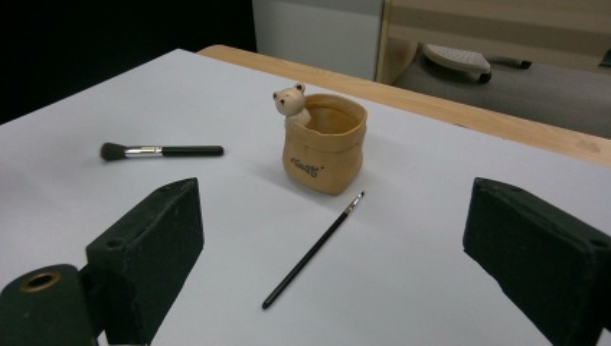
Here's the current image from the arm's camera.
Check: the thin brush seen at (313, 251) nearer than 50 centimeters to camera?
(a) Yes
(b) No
a
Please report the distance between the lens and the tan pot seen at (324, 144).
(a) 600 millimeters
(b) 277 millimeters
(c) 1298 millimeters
b
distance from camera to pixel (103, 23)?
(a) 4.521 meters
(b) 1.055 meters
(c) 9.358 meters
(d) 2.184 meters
b
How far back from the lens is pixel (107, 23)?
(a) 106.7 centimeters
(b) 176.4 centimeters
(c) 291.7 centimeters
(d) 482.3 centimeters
a
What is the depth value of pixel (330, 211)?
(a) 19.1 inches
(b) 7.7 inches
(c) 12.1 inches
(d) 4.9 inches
c
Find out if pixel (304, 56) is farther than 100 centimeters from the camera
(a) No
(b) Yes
b
